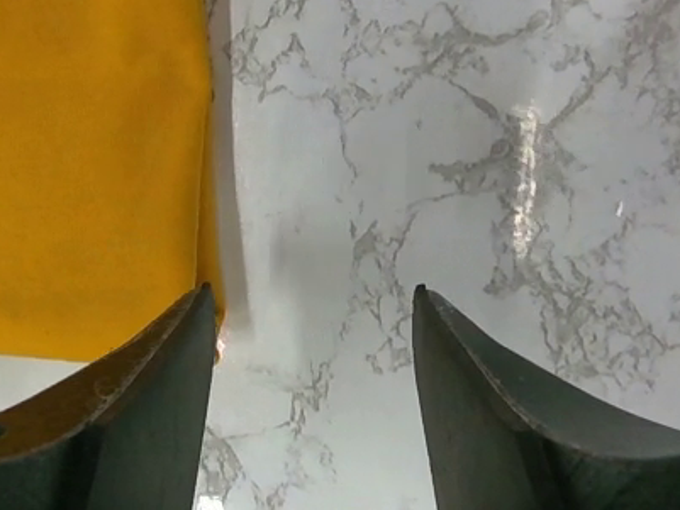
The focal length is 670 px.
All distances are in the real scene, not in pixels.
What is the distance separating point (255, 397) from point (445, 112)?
0.095m

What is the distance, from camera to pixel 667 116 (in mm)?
156

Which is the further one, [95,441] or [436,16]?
[436,16]

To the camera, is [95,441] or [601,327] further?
[601,327]

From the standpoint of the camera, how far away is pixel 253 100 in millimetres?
168

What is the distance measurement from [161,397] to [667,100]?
131 mm

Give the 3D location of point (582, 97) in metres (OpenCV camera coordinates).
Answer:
(0.058, -0.038, 0.157)

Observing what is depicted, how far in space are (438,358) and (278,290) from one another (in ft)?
0.227

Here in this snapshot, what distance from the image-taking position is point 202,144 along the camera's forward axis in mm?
168

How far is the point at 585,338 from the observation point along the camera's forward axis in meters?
0.173

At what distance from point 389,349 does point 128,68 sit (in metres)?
0.100

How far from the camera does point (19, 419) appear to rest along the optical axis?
0.080 metres

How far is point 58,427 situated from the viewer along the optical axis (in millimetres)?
77

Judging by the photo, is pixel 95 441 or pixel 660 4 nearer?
pixel 95 441

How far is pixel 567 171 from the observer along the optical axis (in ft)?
0.533

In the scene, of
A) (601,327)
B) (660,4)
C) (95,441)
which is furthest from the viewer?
(601,327)

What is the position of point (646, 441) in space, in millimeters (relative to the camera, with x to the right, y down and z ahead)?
(31, 19, 70)

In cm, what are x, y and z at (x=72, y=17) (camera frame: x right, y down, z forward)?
(-6.7, -6.0, 16.0)

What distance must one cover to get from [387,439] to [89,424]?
0.123m

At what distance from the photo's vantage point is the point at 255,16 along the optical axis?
162mm

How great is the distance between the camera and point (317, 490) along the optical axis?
196 mm

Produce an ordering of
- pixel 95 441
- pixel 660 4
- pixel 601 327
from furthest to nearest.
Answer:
pixel 601 327, pixel 660 4, pixel 95 441
